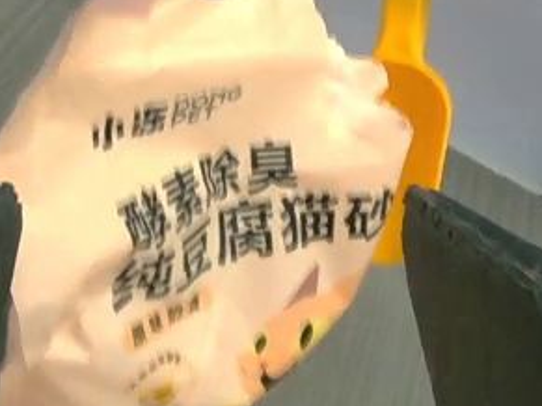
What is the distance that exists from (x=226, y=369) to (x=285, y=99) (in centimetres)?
12.5

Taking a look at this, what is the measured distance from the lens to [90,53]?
254mm

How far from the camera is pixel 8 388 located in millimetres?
285

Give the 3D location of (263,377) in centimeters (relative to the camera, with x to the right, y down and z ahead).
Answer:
(-0.4, 8.2, 36.1)

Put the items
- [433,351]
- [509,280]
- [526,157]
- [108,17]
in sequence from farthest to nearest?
[526,157] → [108,17] → [433,351] → [509,280]

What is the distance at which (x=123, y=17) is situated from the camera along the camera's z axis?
259mm

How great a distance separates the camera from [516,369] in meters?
0.10

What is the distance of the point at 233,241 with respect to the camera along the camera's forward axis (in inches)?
12.73

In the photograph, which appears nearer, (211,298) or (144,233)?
(144,233)

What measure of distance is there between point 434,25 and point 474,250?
547mm

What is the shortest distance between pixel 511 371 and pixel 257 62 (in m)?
0.22

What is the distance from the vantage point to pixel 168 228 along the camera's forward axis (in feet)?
0.96

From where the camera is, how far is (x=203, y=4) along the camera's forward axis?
0.28 metres

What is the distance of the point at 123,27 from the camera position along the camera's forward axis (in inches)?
10.22

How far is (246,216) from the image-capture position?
324 millimetres

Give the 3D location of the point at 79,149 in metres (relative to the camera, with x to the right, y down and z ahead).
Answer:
(-0.071, -0.020, 0.265)

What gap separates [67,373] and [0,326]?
0.15 meters

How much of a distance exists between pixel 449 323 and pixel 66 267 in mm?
170

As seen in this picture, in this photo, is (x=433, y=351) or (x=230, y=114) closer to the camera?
(x=433, y=351)

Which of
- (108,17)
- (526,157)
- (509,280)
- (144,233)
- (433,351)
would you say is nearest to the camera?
(509,280)

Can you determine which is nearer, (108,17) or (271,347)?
(108,17)

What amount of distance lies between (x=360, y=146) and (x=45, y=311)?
0.16m

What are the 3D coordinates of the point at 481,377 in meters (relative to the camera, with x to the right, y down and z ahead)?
(0.030, 0.025, 0.111)
